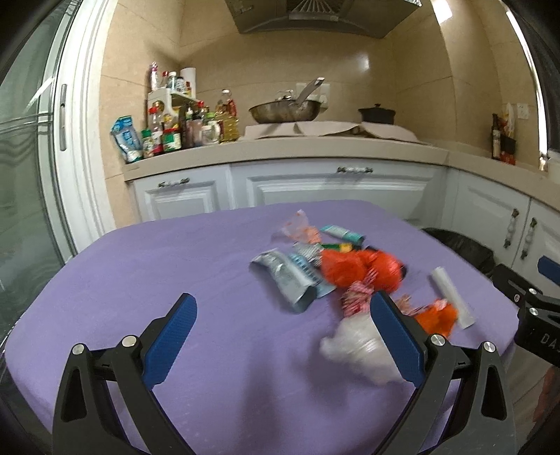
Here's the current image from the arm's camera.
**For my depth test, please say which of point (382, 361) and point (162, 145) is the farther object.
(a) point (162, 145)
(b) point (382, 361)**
a

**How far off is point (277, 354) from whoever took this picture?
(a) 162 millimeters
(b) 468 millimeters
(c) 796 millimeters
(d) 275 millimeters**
a

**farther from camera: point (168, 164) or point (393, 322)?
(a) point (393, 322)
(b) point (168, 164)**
b

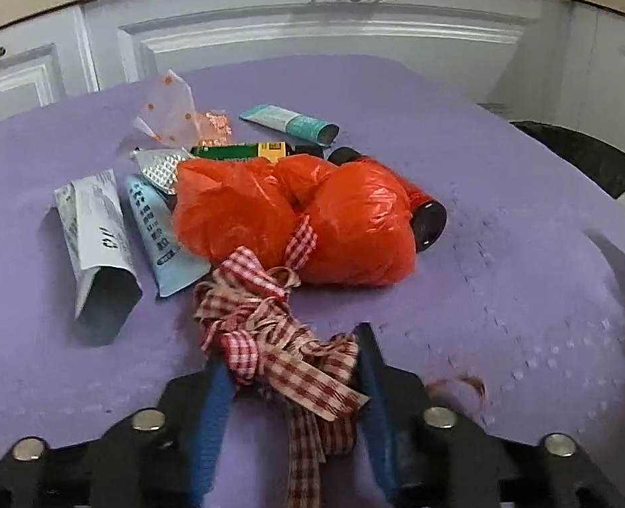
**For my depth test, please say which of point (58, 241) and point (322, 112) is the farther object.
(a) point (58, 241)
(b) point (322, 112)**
b

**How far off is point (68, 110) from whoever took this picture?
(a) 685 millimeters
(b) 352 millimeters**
b

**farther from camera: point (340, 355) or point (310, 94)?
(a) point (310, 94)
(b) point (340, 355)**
a

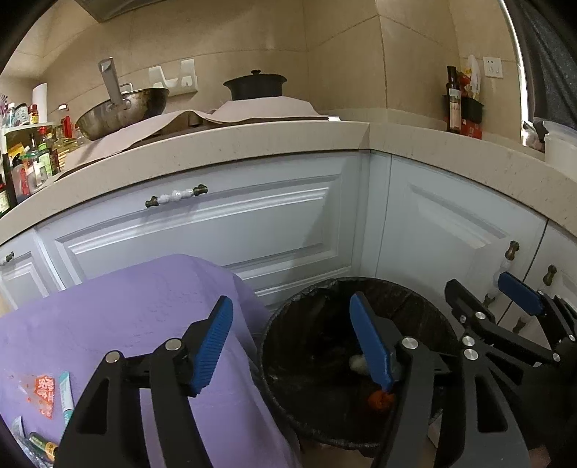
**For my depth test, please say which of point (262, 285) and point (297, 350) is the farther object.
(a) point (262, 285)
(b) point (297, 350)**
a

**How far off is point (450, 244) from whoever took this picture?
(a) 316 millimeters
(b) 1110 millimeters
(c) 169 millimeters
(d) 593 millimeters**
a

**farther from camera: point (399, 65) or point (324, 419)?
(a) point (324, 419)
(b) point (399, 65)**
b

